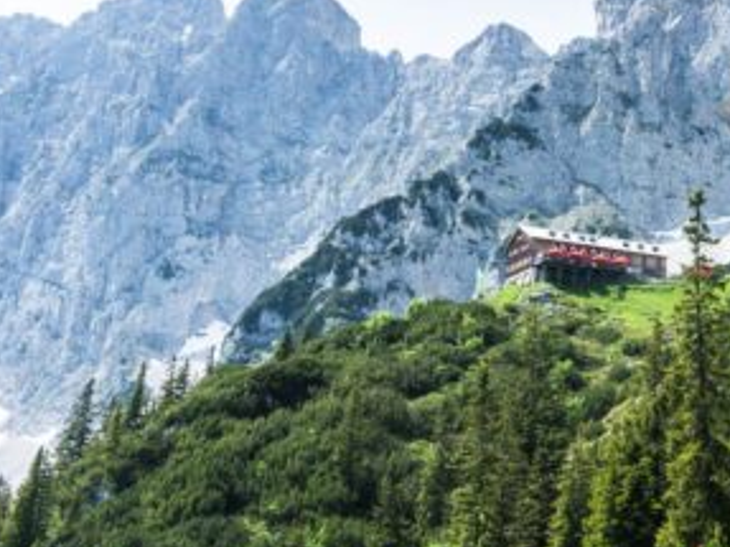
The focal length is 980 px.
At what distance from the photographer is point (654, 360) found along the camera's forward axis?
69.4 meters

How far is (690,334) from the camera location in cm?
4581

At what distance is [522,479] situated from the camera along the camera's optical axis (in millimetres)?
62037

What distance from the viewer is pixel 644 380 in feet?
242

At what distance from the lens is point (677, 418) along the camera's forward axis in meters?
46.0

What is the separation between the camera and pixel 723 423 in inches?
1742

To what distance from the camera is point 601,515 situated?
51601mm

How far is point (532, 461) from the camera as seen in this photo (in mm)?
63233

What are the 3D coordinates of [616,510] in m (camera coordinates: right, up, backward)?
(13.34, -12.43, -50.86)

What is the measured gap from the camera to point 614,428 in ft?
229

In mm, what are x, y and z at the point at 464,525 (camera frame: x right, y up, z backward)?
(6253, -14746, -59300)
